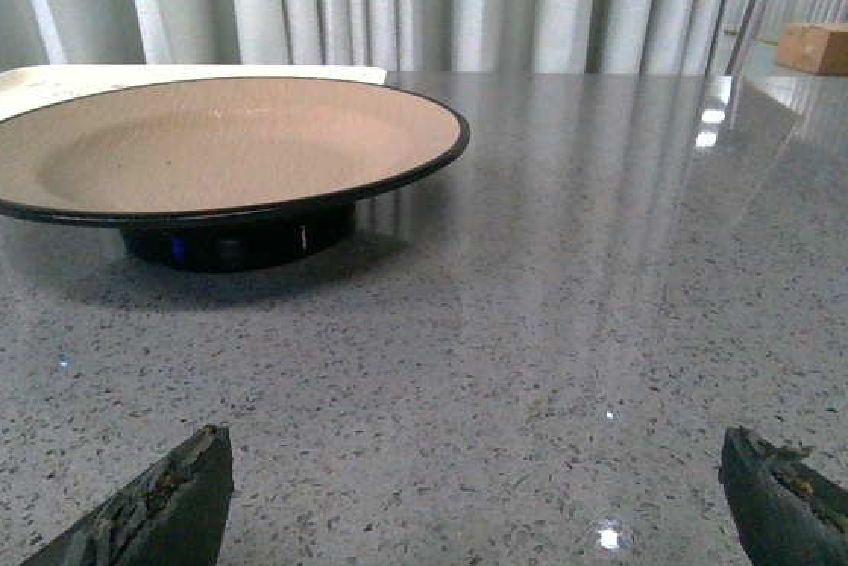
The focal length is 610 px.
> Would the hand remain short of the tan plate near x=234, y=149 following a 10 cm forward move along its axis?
yes
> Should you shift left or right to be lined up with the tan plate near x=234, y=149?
left
